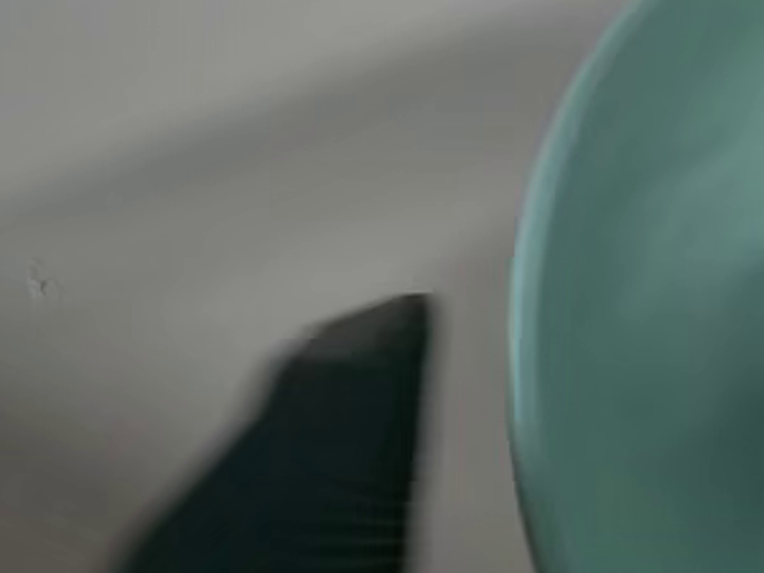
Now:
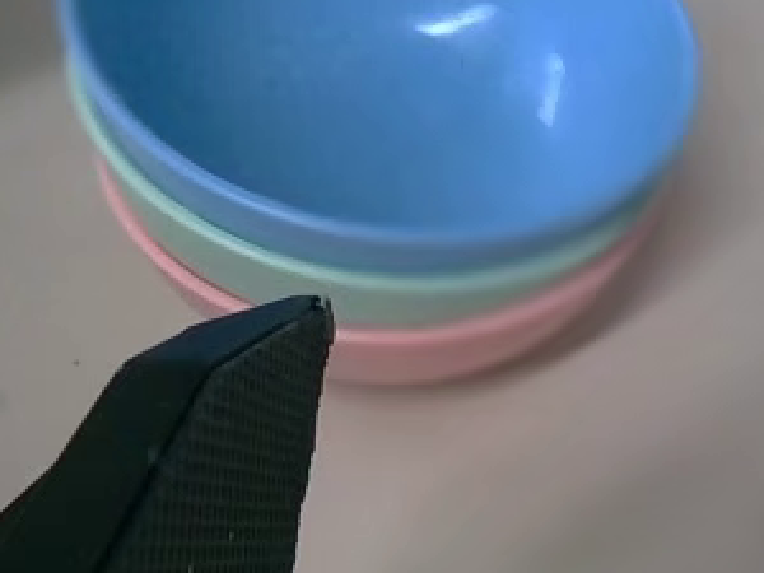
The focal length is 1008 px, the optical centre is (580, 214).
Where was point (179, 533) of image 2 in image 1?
on the gripper
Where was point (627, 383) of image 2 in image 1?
out of view
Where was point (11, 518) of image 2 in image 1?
on the gripper
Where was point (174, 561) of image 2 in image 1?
on the gripper
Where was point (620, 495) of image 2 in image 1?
out of view
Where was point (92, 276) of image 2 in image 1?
out of view
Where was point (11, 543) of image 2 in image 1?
on the gripper
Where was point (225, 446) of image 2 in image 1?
on the gripper
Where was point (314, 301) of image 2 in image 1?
on the gripper
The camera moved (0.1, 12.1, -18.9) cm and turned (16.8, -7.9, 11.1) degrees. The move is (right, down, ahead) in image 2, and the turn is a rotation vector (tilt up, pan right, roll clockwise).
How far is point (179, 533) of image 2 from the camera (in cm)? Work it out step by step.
Match in image 1: it moves with the camera, so can't triangulate
Depth ≈ 6.7 cm
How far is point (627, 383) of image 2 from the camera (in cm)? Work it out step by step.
Match in image 1: out of view, so can't triangulate
Depth ≈ 26.2 cm
